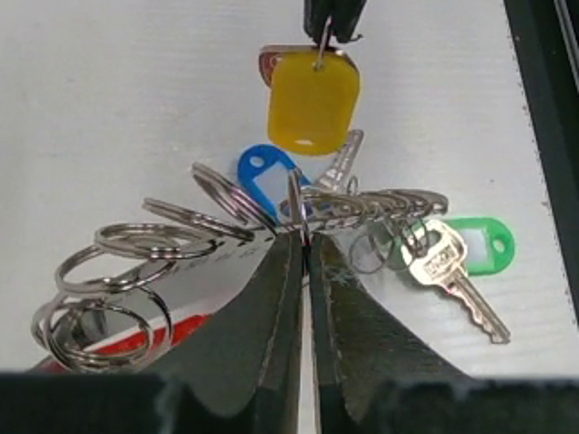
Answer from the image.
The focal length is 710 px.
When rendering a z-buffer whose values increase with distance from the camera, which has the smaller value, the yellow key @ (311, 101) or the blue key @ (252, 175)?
The yellow key.
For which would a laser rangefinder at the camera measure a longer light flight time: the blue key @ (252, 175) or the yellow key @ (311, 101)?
The blue key.
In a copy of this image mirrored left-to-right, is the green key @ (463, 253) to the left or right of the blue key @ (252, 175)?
Left.
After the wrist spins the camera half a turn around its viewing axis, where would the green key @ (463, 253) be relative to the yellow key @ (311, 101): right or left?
Left.
